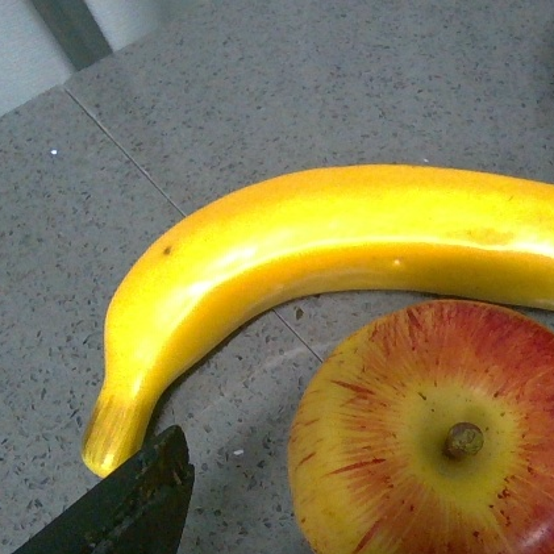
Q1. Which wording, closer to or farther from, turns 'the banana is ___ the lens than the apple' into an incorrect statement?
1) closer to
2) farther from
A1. 1

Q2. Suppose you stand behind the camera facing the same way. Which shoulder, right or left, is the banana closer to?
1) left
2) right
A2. 2

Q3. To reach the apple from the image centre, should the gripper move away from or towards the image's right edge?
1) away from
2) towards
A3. 2

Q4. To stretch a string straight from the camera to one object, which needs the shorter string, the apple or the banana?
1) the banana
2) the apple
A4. 2

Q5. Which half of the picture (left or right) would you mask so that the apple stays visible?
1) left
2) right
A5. 1

